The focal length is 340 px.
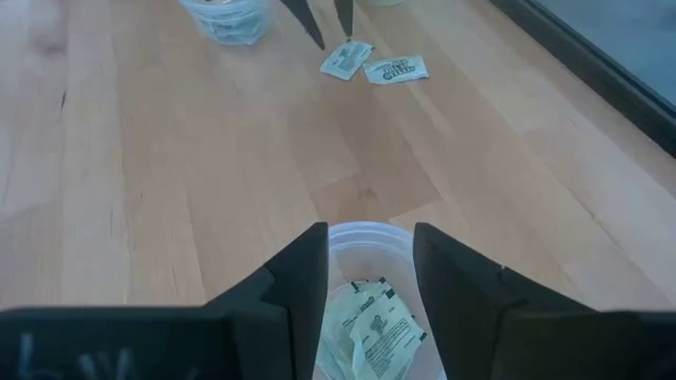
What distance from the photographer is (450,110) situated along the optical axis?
0.315 metres

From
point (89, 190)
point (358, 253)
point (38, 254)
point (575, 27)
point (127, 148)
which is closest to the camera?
point (358, 253)

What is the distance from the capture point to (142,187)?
0.280 m

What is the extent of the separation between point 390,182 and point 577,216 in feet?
0.462

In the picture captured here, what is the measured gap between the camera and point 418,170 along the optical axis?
0.922 feet

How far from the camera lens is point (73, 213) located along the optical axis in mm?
269

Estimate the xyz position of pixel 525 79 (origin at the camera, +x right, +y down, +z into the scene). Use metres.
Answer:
(0.184, -0.107, 0.333)

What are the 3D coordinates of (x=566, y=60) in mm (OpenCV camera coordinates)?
(230, -129, 340)

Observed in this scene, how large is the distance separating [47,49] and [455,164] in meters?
0.457

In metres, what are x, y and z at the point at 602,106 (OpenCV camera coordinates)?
(0.244, -0.077, 0.312)

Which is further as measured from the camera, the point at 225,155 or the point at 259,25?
the point at 259,25

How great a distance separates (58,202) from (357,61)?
29.4 centimetres

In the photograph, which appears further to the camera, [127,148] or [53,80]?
[53,80]

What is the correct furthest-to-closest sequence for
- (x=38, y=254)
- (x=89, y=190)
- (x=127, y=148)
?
(x=127, y=148)
(x=89, y=190)
(x=38, y=254)

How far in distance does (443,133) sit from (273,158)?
149 millimetres

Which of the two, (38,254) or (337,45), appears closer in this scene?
(38,254)

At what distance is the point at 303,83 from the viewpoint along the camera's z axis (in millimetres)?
340

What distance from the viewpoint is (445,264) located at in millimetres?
81

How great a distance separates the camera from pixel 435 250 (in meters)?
0.086

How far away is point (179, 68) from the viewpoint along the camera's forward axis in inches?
14.15

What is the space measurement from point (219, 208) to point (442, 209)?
171 mm

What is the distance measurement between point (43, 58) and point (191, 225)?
0.296 metres

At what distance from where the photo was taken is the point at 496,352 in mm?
61
